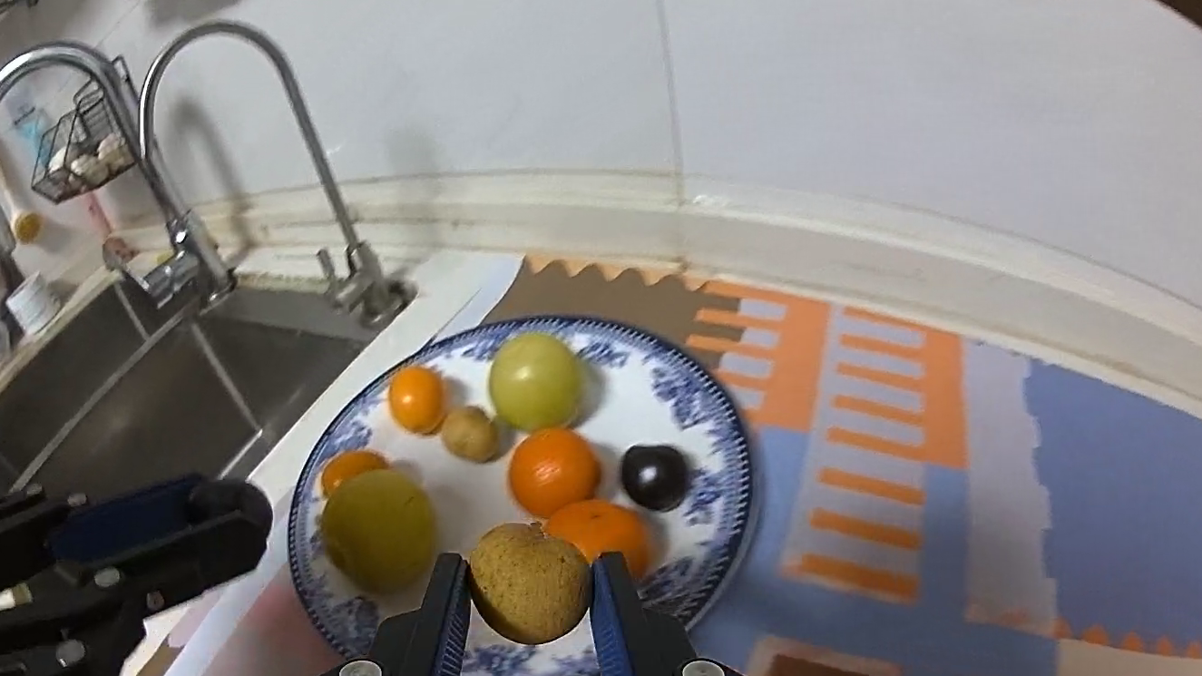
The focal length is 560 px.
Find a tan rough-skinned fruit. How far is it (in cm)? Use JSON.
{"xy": [528, 578], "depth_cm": 11.2}
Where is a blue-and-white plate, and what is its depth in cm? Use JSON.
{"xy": [649, 394], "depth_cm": 27.1}
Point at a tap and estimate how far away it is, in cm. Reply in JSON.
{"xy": [372, 295], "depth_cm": 40.9}
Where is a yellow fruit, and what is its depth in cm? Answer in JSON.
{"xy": [376, 524], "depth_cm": 20.8}
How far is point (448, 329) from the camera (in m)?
0.361
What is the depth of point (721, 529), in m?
0.205
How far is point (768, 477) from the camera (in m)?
0.231
